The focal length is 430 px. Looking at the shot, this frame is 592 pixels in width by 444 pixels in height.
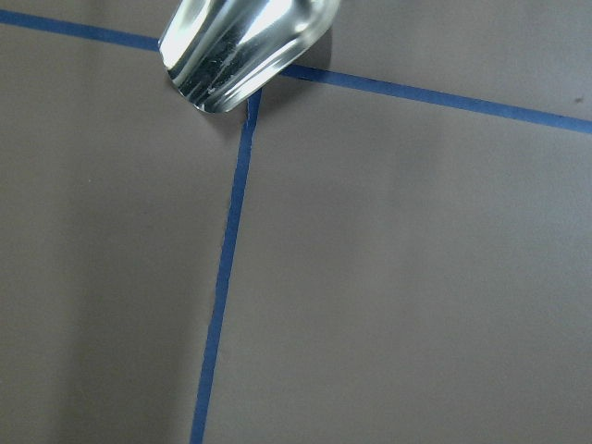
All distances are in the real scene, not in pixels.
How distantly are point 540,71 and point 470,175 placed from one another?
0.102 meters

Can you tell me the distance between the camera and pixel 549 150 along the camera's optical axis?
0.348m

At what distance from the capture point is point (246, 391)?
33.9cm

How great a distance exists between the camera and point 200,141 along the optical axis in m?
0.333

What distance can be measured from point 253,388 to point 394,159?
0.213m

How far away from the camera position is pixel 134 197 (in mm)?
332

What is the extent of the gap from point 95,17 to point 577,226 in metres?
0.417

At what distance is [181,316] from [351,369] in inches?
5.58

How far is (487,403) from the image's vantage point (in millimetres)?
350

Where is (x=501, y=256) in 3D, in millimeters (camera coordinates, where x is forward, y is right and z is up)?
(348, 166, -29)

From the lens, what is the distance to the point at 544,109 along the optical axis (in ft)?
1.136

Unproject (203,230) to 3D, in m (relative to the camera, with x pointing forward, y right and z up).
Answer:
(0.335, -0.073, -0.008)

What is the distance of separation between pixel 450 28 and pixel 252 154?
188 mm

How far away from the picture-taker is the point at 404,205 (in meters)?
0.342

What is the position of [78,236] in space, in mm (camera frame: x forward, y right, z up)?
(330, -169, -12)

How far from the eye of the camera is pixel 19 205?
0.327m

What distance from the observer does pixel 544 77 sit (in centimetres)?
34.6

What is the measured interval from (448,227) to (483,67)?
13.1cm
